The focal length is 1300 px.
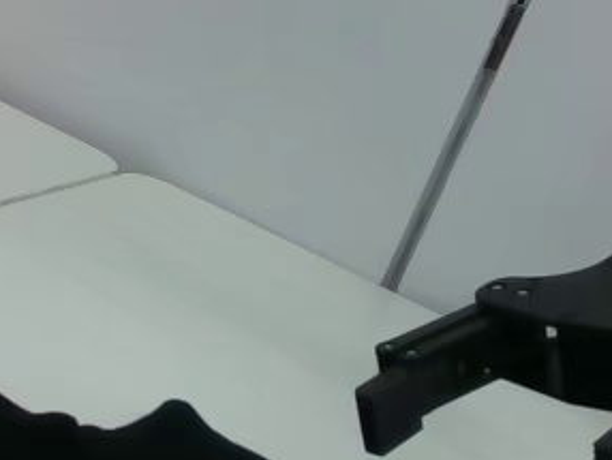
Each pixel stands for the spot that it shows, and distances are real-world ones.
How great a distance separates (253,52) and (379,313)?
0.636 feet

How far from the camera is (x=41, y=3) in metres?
0.898

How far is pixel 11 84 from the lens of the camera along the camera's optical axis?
91.5 cm

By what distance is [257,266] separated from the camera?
31.64 inches

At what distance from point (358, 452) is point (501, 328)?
0.702 ft

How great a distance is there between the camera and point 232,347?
0.666 meters

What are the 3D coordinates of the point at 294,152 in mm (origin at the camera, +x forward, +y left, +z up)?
(871, 8, 51)

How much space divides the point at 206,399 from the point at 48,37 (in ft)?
1.291

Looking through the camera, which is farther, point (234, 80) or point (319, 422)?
point (234, 80)

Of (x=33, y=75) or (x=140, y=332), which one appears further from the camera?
(x=33, y=75)

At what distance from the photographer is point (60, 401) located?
1.761ft

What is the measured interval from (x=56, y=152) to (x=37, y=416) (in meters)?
0.376

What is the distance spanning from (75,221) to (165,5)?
19.5cm

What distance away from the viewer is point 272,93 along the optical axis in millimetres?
867

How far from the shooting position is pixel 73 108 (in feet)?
2.971

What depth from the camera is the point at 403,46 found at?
0.840 m

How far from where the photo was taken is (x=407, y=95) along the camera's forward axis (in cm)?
84.5

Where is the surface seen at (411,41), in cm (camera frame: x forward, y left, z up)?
(83.8, -6.5, 11.8)

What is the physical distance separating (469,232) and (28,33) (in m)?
0.332

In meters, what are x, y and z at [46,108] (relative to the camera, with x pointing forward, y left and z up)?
(0.911, 0.182, 0.086)

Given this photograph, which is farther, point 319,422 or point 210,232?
point 210,232
